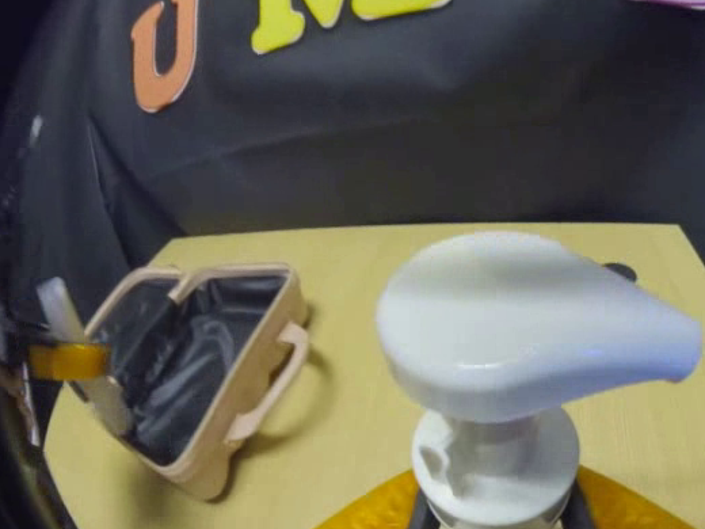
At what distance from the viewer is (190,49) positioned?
0.722 m

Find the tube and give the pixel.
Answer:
[60,311]

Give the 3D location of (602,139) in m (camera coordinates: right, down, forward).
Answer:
(0.358, -0.228, 0.571)

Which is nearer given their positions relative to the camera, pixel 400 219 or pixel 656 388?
pixel 656 388

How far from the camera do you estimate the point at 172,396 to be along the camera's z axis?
0.488 m

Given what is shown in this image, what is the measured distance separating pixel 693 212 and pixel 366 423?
0.641 m

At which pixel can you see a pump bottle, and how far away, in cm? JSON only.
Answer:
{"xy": [522, 335], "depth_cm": 6.7}

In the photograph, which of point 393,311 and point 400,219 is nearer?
point 393,311

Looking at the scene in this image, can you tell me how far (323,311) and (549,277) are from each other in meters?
0.518

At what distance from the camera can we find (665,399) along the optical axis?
12.59 inches

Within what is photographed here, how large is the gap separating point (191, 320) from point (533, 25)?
66.6 centimetres

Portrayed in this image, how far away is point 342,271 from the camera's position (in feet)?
2.167

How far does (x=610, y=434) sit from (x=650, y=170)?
494mm

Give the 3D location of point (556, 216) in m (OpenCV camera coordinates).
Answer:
(0.330, -0.097, 0.674)

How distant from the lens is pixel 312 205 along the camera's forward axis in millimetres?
811

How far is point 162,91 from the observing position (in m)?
0.786

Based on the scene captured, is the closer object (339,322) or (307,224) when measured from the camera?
(339,322)

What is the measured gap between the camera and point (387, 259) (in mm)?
662

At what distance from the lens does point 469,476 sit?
0.309 feet
